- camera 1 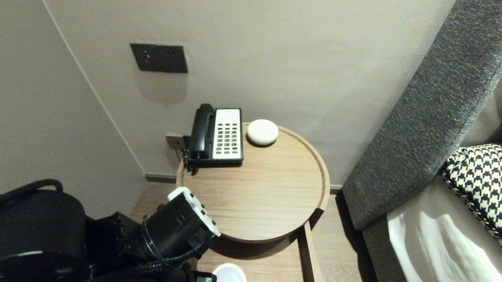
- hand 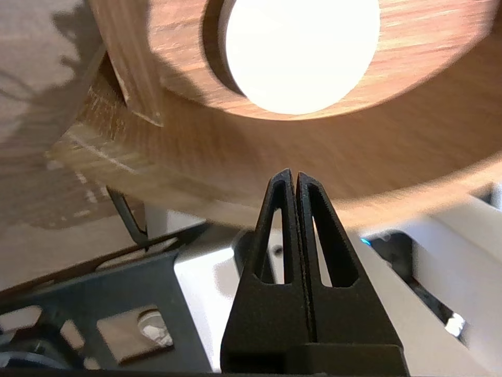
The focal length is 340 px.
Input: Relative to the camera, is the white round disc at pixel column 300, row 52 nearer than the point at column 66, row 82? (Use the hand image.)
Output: yes
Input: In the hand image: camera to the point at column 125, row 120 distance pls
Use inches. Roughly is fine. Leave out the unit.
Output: 6
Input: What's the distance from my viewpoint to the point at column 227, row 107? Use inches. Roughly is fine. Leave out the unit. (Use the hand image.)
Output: 10
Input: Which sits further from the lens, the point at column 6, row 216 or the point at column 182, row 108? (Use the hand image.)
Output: point at column 6, row 216
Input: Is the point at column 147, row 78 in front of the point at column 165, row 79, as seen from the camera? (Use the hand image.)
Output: yes
